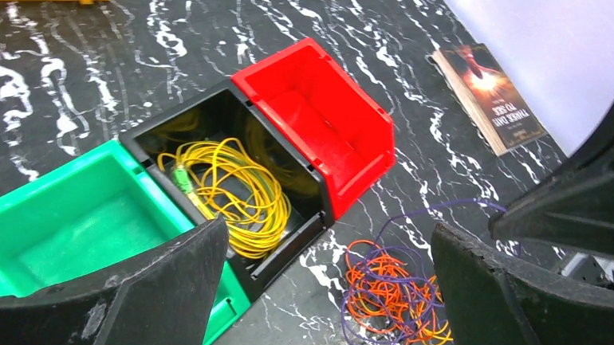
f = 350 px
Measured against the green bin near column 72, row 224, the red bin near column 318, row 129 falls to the right in the image.
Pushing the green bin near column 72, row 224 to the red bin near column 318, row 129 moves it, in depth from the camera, farther
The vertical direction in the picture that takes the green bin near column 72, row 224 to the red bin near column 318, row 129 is up.
